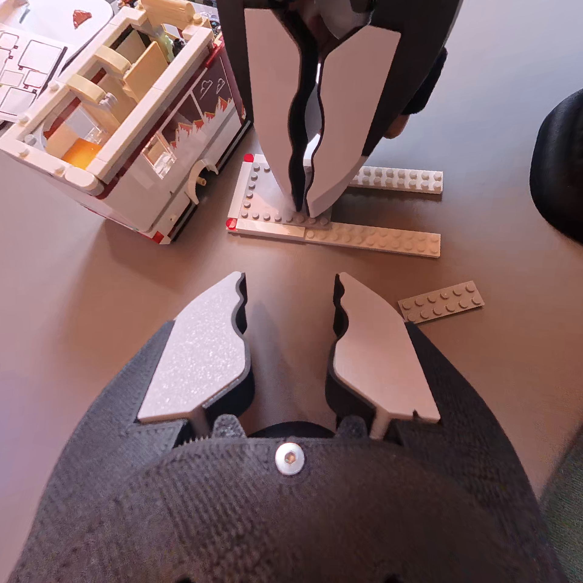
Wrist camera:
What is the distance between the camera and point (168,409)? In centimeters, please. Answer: 6.2 centimeters
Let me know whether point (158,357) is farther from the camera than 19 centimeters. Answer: No
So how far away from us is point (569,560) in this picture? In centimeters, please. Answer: 11.1 centimeters
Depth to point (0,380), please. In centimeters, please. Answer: 16.0 centimeters
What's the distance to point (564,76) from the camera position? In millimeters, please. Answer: 190 millimeters
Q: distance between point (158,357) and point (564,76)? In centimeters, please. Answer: 33.6 centimeters
